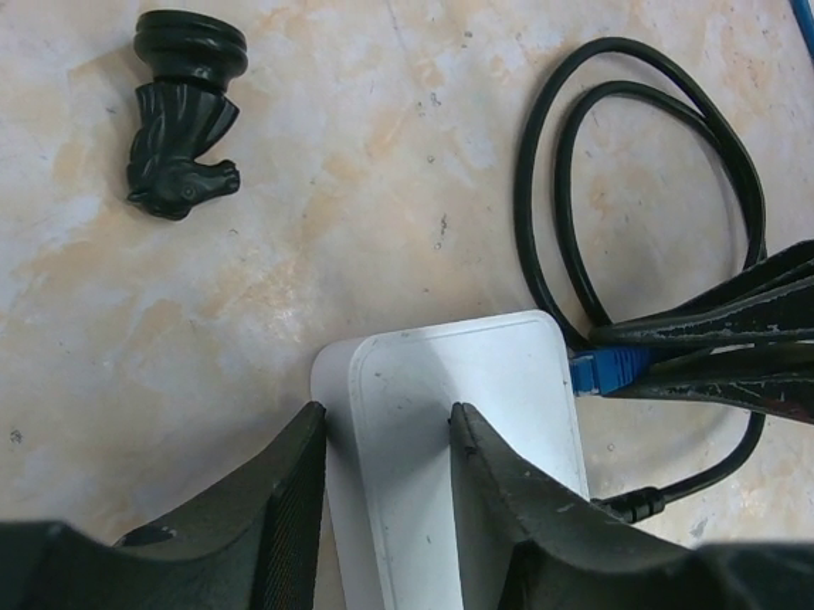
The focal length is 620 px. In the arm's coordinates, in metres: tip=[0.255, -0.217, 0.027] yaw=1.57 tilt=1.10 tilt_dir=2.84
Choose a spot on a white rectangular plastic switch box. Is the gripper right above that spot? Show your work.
White rectangular plastic switch box: at (491, 362)
Going straight down, the gripper lands at: (389, 420)
Error right in the picture: about 0.026 m
Error up in the picture: about 0.015 m
Picture right, in the arm's axes = (cos(yaw), sin(yaw)) = (cos(1.57), sin(1.57)) = (0.001, 1.000)
Picture up, in the arm's axes = (-sin(yaw), cos(yaw)) = (-1.000, 0.001)
Move = error right * picture right + error up * picture up = 0.026 * (0.001, 1.000) + 0.015 * (-1.000, 0.001) = (-0.015, 0.026) m
Goal = tip + move = (0.255, -0.217) + (-0.015, 0.026) = (0.240, -0.191) m
Length of the move = sqrt((-0.015)^2 + 0.026^2) = 0.030 m
Lined up (within 0.02 m)? 0.030 >= 0.02, so no
